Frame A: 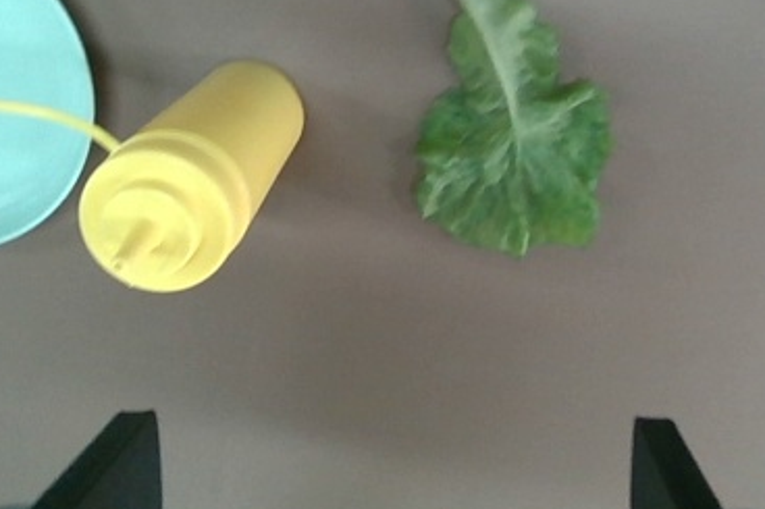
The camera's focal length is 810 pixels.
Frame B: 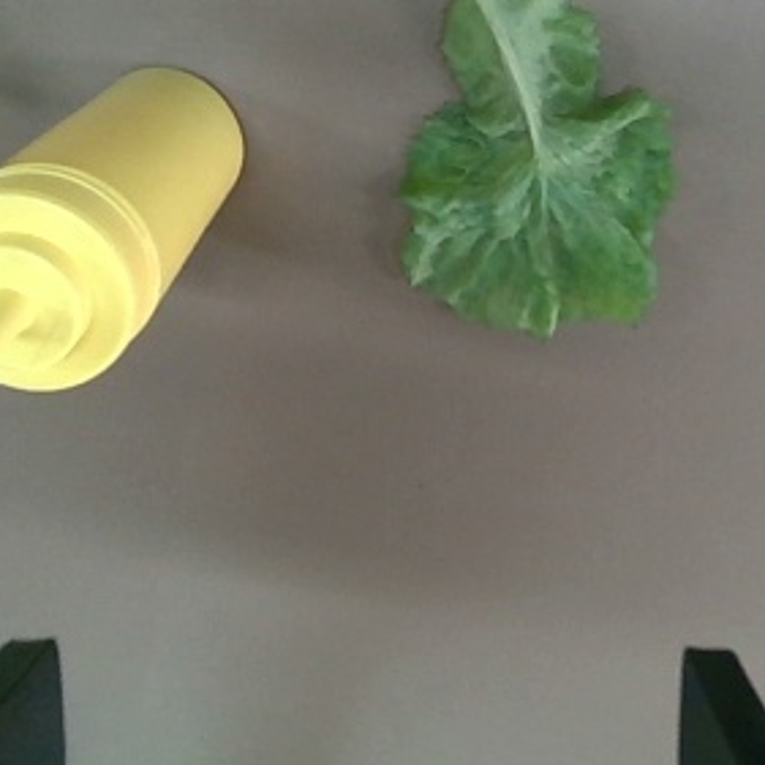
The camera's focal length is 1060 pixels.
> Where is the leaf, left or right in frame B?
right
